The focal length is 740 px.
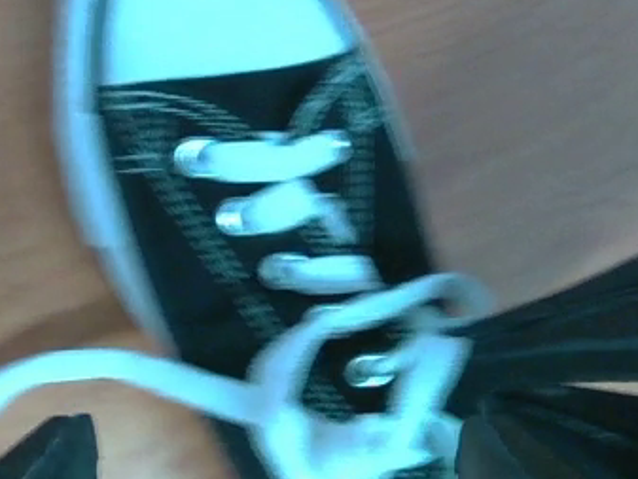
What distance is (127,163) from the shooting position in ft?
0.545

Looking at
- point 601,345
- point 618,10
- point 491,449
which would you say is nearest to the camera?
point 491,449

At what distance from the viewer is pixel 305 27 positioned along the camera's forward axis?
0.617 ft

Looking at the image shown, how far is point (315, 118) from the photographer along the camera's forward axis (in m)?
0.186

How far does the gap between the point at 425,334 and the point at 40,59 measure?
122 mm

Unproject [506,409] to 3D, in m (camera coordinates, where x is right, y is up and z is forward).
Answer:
(0.043, -0.039, 0.178)

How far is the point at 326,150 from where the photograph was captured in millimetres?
187

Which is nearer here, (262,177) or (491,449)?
(491,449)

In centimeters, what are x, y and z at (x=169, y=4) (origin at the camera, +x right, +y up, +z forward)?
(-3.5, 5.5, 16.9)

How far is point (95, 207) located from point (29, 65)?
1.85 inches

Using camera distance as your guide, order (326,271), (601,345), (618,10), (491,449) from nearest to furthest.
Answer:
(491,449) < (601,345) < (326,271) < (618,10)

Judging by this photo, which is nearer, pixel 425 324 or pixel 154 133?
pixel 154 133

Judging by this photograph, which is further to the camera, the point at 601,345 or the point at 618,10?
the point at 618,10

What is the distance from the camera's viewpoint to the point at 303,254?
17.5cm

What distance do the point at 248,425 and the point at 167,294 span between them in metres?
0.034

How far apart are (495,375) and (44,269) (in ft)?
0.367

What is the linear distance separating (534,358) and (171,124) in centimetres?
9.5

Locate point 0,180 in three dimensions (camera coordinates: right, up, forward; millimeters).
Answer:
(-80, 15, 182)

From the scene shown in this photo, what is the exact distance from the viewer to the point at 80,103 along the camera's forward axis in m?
0.168

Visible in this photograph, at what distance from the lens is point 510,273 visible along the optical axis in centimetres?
25.5

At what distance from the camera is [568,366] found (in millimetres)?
158

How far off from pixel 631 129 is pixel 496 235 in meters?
0.084

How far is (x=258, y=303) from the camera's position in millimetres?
175
